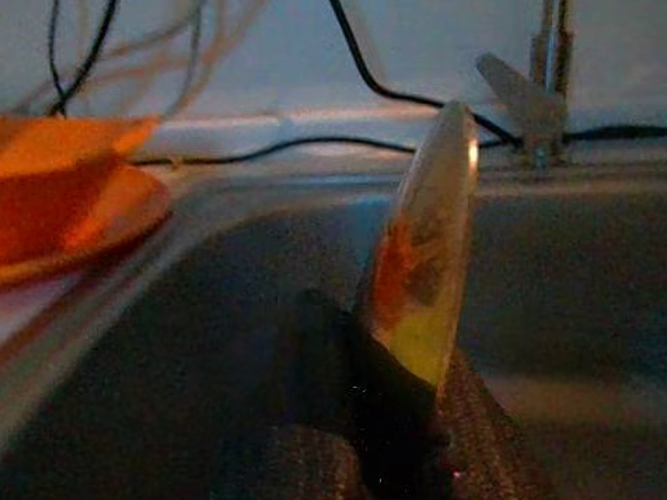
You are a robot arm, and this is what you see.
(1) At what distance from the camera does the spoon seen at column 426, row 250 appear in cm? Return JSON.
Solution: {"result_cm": 7}
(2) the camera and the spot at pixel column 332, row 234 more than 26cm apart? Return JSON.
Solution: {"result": true}
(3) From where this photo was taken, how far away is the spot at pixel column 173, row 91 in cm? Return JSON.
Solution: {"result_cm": 45}
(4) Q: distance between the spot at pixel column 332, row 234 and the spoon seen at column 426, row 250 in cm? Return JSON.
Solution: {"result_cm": 31}
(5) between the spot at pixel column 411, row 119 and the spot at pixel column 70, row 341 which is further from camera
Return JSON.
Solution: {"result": "spot at pixel column 411, row 119"}
